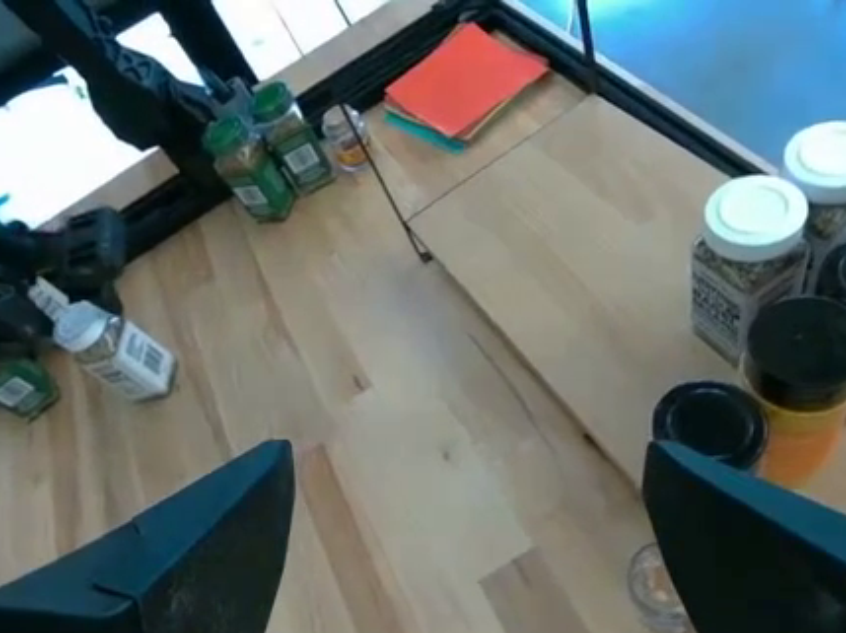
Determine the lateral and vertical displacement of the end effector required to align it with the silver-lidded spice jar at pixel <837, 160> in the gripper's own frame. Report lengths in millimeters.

192 mm right / 37 mm up

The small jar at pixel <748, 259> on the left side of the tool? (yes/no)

no

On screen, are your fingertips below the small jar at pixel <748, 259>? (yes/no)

yes

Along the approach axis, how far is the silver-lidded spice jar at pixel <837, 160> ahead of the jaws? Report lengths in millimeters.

221 mm

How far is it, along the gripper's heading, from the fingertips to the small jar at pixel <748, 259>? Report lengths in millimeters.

204 mm

